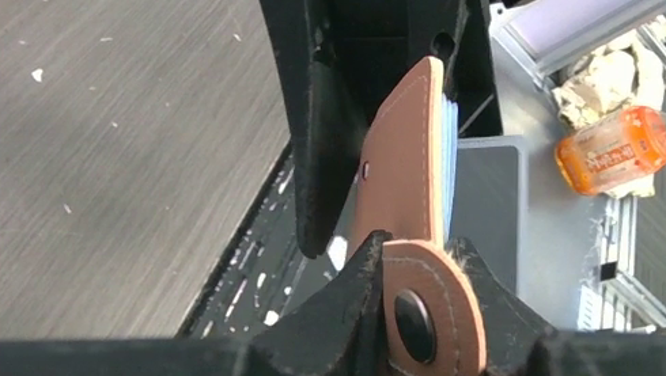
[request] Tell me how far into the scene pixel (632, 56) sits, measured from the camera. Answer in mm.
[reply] 926mm.
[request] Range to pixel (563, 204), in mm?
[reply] 834mm.
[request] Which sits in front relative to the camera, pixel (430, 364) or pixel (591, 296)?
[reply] Pixel (430, 364).
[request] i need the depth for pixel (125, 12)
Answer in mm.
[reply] 533mm.
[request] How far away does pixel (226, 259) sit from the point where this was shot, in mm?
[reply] 513mm.
